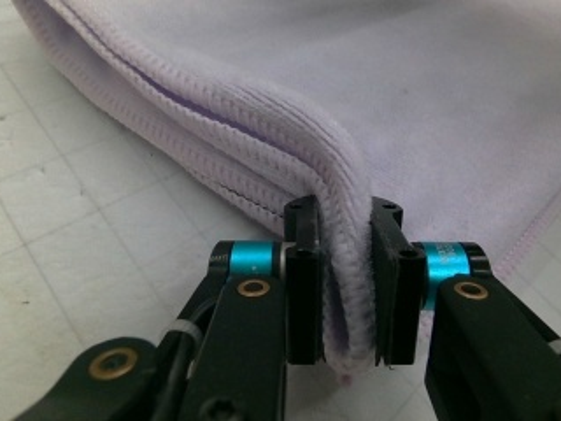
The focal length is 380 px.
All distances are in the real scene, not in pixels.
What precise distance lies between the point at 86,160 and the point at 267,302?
90mm

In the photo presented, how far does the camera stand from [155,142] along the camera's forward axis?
120 mm

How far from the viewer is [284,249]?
0.077 m

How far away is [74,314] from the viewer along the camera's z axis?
3.89 inches

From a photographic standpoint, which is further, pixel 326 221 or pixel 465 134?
pixel 465 134

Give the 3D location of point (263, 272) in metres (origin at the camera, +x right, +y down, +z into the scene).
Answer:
(-0.003, 0.013, 0.077)

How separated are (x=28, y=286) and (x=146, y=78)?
0.202ft

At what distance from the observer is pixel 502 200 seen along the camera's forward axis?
13.1cm

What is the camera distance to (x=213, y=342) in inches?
2.18

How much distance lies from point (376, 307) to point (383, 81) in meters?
0.117

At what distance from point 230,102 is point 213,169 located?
1.9 centimetres

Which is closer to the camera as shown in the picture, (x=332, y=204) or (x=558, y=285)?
(x=332, y=204)

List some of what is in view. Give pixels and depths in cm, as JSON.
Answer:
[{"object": "towel", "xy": [458, 106], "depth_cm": 16.5}]

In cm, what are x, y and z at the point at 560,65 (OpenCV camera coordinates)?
(15.7, -8.1, 20.3)

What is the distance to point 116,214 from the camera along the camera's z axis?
11.6cm

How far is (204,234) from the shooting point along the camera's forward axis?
11.7cm

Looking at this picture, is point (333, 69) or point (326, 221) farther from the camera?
point (333, 69)

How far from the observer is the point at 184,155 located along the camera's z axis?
11.0cm
